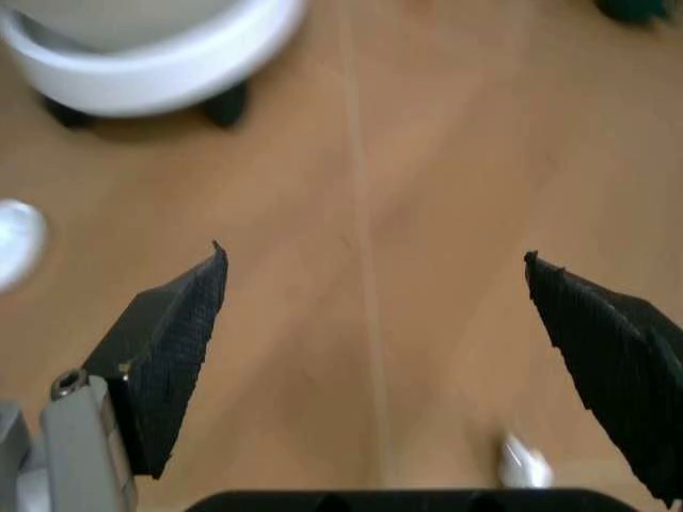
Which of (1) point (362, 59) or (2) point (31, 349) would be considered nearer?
(2) point (31, 349)

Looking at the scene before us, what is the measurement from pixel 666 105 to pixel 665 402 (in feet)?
1.875

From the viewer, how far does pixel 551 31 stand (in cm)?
54.7

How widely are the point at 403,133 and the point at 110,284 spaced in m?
0.381

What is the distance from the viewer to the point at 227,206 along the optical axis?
42.0 cm

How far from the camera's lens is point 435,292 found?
0.358 meters

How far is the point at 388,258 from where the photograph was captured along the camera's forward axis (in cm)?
37.8

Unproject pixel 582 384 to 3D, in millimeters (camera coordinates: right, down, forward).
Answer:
(68, 27, 96)

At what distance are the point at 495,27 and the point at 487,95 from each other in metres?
0.138

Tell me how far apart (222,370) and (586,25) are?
0.666 meters

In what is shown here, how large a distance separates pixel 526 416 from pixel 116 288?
1.401ft

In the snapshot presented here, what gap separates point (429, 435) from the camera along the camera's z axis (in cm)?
29.9

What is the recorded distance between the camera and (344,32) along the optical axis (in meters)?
0.570

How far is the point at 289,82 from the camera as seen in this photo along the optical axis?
20.41 inches

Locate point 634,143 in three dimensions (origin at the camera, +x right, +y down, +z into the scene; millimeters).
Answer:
(378, -110, 435)

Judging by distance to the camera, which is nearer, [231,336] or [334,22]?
[231,336]

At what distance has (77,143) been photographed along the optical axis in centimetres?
48.3

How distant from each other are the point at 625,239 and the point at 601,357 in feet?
1.253

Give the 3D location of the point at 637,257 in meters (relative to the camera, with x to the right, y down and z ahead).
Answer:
(0.320, 0.000, 0.365)

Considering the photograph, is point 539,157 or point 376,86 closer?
point 539,157

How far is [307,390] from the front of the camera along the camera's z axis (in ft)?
1.053

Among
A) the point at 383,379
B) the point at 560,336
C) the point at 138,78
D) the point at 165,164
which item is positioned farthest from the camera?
the point at 165,164

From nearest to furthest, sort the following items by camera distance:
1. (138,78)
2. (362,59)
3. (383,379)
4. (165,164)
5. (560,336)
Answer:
(560,336) < (383,379) < (138,78) < (165,164) < (362,59)
